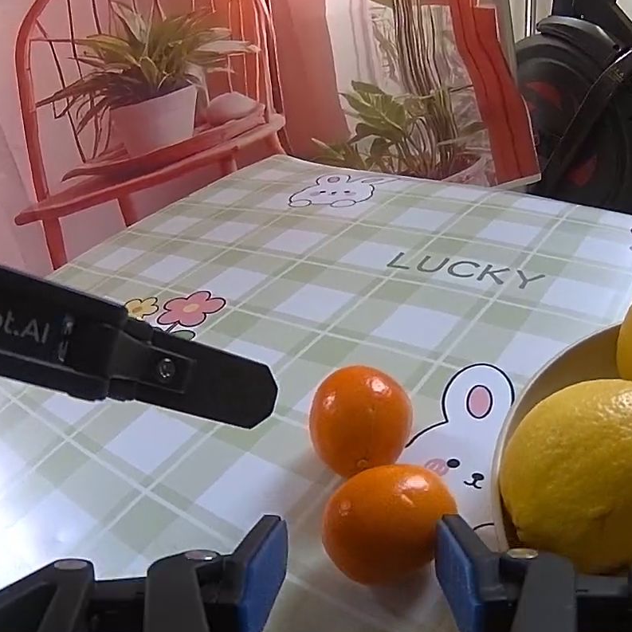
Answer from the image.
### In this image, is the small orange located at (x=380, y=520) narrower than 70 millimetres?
Yes

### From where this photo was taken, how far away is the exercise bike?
953 millimetres

